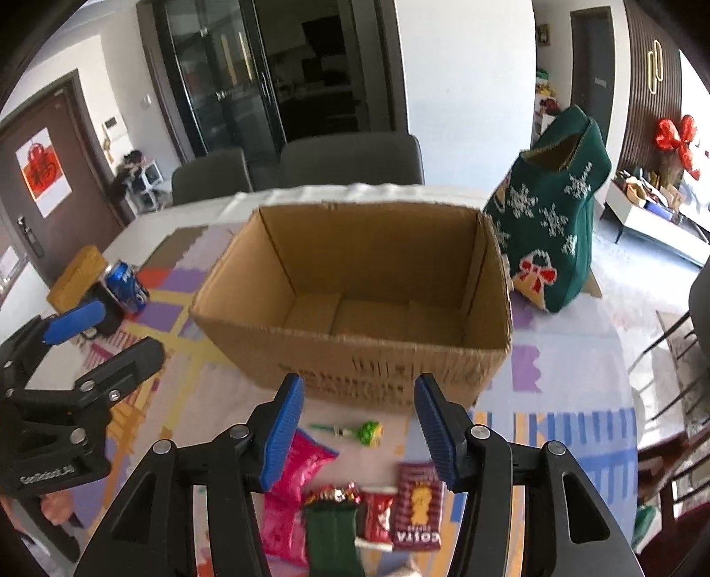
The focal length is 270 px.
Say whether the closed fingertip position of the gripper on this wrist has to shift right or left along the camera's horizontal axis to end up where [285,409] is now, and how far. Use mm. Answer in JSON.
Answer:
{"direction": "left", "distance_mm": 27}

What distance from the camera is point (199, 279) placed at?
459mm

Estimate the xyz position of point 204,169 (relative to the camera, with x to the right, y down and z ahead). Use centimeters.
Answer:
(-54.1, -47.7, 76.2)

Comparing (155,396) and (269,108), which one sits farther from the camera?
(269,108)

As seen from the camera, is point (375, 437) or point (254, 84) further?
point (254, 84)

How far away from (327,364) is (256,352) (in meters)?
0.062

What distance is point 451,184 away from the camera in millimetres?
1268

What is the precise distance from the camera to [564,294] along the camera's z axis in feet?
0.874

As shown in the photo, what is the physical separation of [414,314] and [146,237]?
861 mm

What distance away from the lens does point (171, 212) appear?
0.747 meters

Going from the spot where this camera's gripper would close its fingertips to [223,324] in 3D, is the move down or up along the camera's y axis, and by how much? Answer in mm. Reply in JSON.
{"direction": "up", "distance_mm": 23}

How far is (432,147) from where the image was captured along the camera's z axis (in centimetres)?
113.0

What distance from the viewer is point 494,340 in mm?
172

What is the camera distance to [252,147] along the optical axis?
4.755 ft

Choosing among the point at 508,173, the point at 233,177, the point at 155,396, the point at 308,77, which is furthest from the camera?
the point at 308,77

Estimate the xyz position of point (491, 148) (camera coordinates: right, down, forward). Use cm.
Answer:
(63.5, -75.5, 104.8)

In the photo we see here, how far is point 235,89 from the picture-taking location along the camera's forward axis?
3.695 ft

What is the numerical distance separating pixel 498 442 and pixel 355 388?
158 millimetres

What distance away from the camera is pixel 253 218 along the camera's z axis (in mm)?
264

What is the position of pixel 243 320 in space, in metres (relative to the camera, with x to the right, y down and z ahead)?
(-0.119, 0.015, 0.265)

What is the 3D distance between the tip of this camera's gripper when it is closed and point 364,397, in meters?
0.115

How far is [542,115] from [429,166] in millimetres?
2481

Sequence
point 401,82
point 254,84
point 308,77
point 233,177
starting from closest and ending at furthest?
point 233,177 < point 401,82 < point 254,84 < point 308,77

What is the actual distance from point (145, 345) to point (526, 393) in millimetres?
335

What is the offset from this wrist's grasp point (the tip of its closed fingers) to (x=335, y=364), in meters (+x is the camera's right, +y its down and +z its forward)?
(-0.017, 0.004, 0.054)

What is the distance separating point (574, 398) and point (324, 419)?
29.1cm

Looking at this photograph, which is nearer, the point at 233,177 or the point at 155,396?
the point at 155,396
